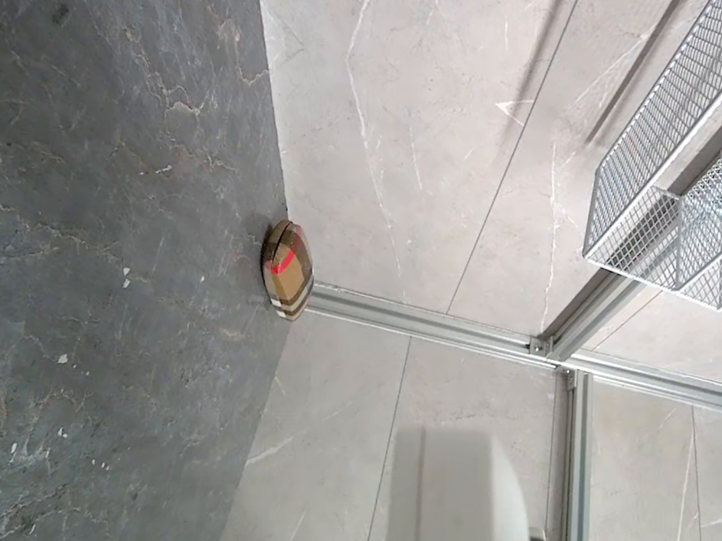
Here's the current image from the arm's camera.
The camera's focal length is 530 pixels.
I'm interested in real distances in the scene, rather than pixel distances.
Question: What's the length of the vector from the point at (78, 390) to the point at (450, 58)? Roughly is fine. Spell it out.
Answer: thirteen inches

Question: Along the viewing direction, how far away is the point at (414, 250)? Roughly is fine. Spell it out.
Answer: twenty-eight inches

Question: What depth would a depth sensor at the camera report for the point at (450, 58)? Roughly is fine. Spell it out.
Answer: seventeen inches

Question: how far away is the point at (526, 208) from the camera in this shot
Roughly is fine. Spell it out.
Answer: twenty-three inches

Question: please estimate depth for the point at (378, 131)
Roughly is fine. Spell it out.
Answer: twenty-one inches

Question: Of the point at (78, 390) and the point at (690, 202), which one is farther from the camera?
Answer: the point at (690, 202)

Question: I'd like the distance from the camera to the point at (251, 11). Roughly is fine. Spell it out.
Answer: sixteen inches

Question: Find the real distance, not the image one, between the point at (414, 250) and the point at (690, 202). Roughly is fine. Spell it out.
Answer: fourteen inches

